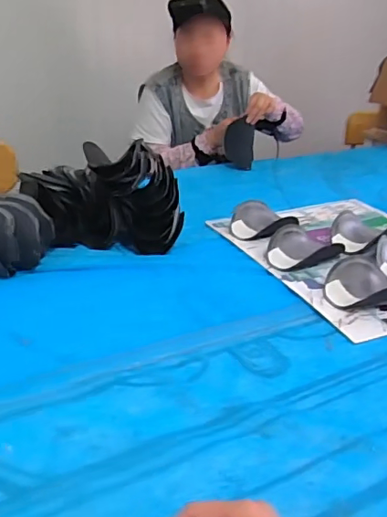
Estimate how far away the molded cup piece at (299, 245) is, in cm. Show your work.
Edges: (266, 249), (344, 249)
Real span ≈ 14.1 cm
Span in pixels = 344 − 266 = 78 px
Focal length ≈ 520 px
Distance from the camera = focal length × real span / span in pixels = 520 × 14.1 / 78 = 94.0 cm
